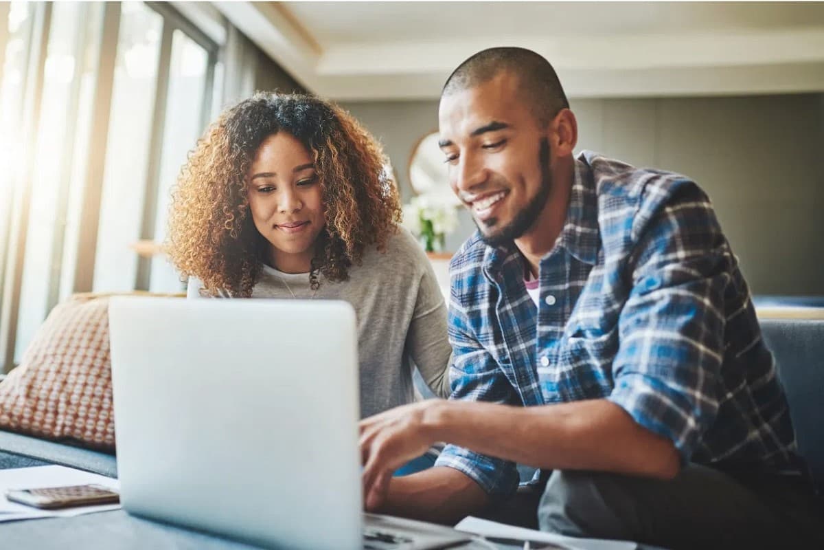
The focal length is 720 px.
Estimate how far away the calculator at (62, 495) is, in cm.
89.9
